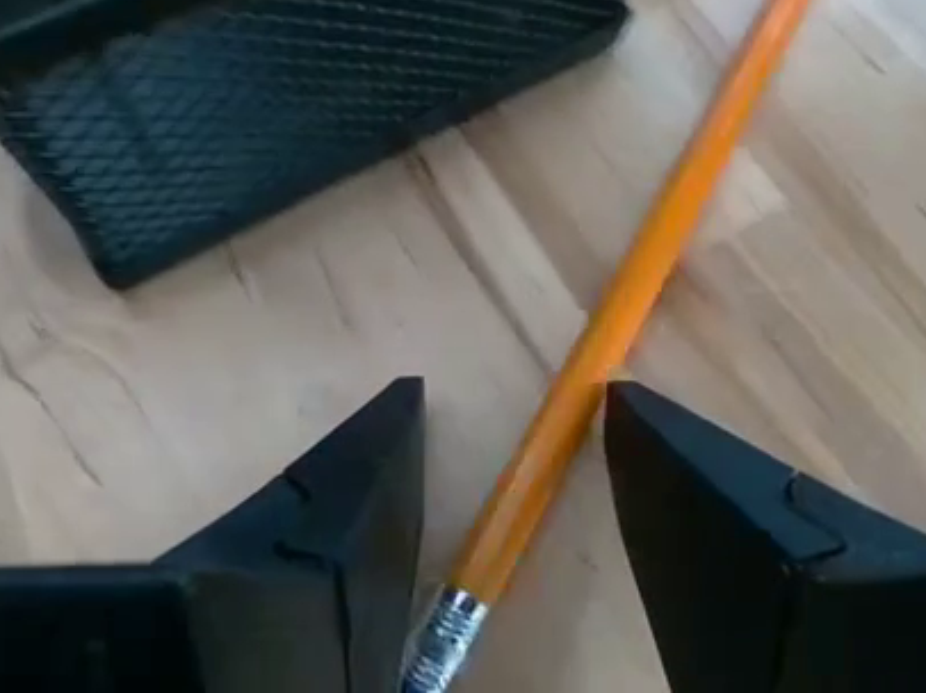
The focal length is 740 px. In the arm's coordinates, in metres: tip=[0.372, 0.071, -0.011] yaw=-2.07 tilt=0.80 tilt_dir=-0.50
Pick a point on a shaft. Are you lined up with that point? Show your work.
Shaft: pixel (569, 431)
Spot straight below the gripper: (524, 413)
Offset right in the image ≈ 0.006 m
Offset up in the image ≈ -0.003 m
Image right, in the arm's axes = (cos(yaw), sin(yaw)) = (cos(-2.07), sin(-2.07)) = (-0.479, -0.878)
Image up, in the arm's axes = (-sin(yaw), cos(yaw)) = (0.878, -0.479)
Move = offset right × image right + offset up × image up = 0.006 × (-0.479, -0.878) + (-0.003) × (0.878, -0.479) = (-0.006, -0.004) m
Goal = tip + move = (0.372, 0.071) + (-0.006, -0.004) = (0.366, 0.067) m
Length of the move = √((-0.006)² + (-0.004)²) = 0.007 m
Lined up (within 0.02 m)? 0.007 < 0.02, so yes
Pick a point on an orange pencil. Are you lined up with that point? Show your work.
Orange pencil: pixel (671, 240)
Spot straight below the gripper: (524, 413)
Offset right in the image ≈ 0.025 m
Offset up in the image ≈ 0.028 m
Image right, in the arm's axes = (cos(yaw), sin(yaw)) = (cos(-2.07), sin(-2.07)) = (-0.479, -0.878)
Image up, in the arm's axes = (-sin(yaw), cos(yaw)) = (0.878, -0.479)
Move = offset right × image right + offset up × image up = 0.025 × (-0.479, -0.878) + 0.028 × (0.878, -0.479) = (0.013, -0.035) m
Goal = tip + move = (0.372, 0.071) + (0.013, -0.035) = (0.385, 0.036) m
Length of the move = √(0.013² + (-0.035)²) = 0.037 m
Lined up (within 0.02 m)? 0.037 ≥ 0.02, so no
